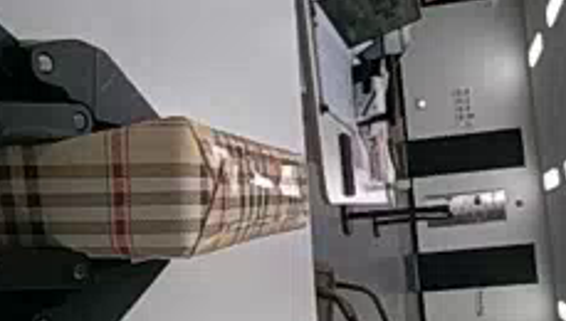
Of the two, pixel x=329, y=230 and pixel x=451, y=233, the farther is pixel x=451, y=233.
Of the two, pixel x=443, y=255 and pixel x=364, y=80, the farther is pixel x=443, y=255.
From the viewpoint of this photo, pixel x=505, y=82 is 876 centimetres away.
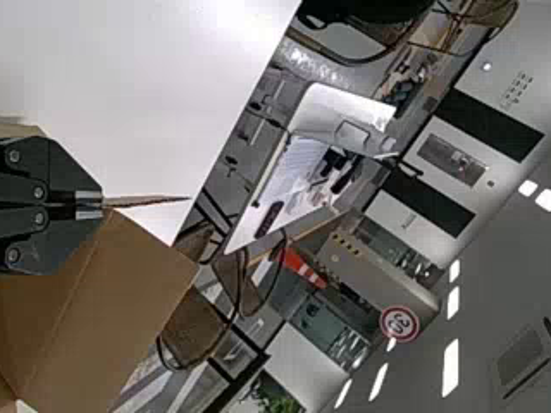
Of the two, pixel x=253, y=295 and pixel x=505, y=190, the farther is pixel x=505, y=190.
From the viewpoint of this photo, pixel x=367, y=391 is 718 centimetres away.
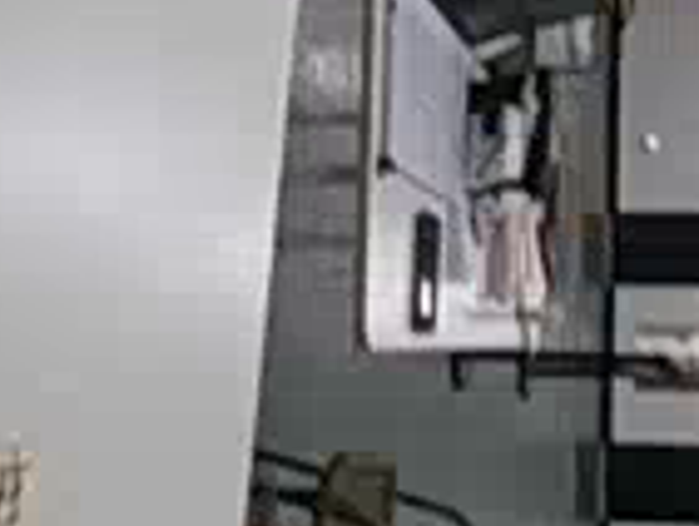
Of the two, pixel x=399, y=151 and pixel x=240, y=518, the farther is pixel x=399, y=151.
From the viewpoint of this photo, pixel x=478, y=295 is 170 centimetres away.
